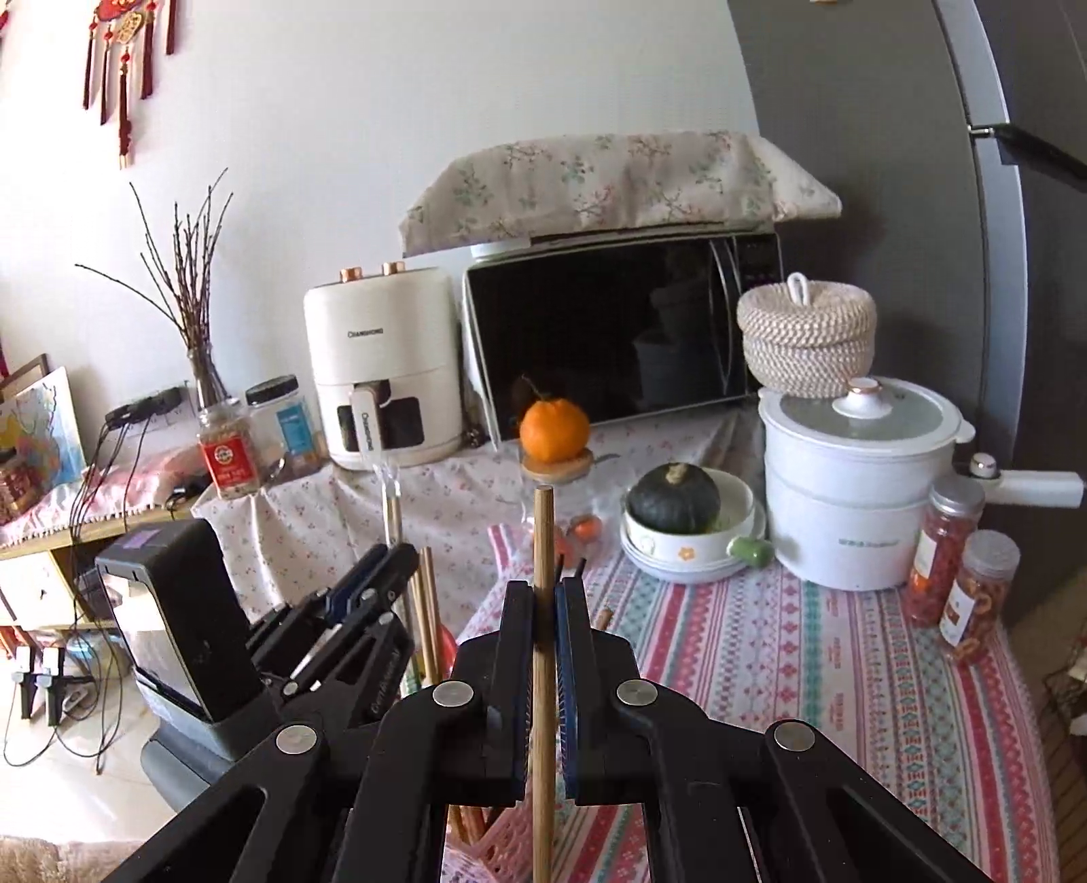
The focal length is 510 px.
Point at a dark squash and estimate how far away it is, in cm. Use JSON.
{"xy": [677, 498], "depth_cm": 53.6}
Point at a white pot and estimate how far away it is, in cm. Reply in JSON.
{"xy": [854, 464], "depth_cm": 40.1}
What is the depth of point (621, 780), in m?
0.065
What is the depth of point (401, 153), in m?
0.813
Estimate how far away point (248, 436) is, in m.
0.722
